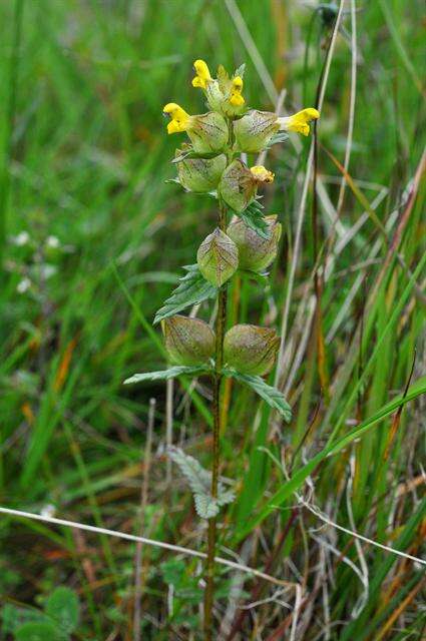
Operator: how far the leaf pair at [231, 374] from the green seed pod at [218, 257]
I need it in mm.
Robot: 33 mm.
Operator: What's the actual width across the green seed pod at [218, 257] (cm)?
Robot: 1.0 cm.
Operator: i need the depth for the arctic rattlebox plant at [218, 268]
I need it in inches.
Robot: 11.4 in.
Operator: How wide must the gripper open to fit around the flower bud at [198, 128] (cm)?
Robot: 1.0 cm.
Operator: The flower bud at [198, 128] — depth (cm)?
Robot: 28.6 cm.
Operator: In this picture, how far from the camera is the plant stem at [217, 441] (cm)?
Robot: 31.3 cm.
